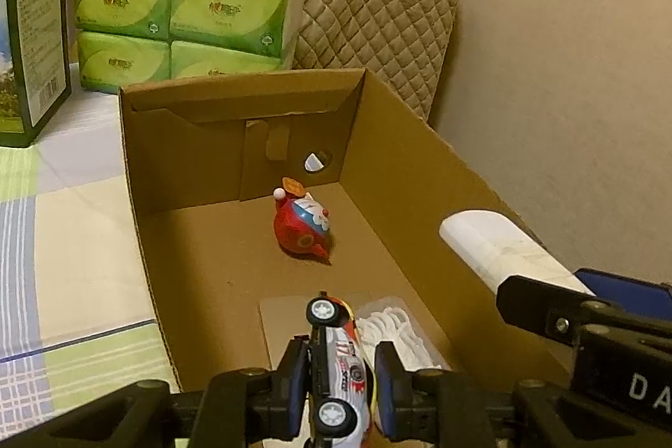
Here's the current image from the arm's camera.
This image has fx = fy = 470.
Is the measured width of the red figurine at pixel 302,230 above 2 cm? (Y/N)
Y.
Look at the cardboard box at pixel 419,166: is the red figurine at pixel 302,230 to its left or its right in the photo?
Left.
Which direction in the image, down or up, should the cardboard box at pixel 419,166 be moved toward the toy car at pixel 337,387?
Down.
